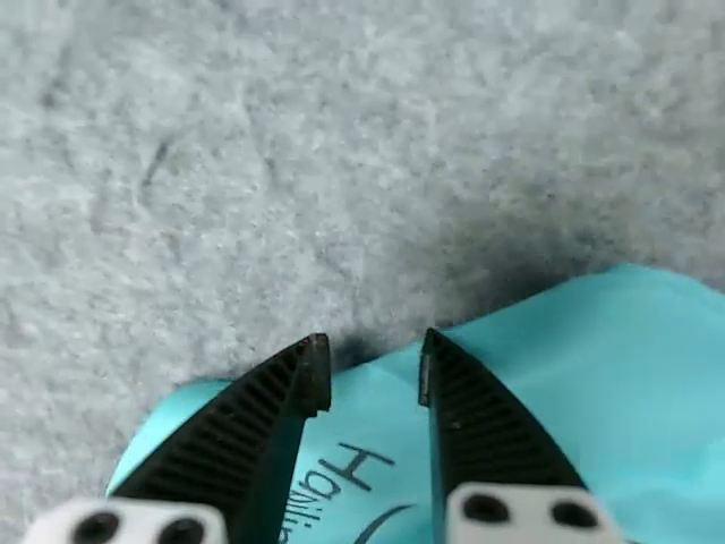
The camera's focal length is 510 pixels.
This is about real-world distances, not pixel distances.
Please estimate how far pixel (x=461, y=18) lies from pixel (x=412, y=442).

4.4 inches

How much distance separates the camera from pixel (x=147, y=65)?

5.0 inches

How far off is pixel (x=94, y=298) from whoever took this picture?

6.1 inches

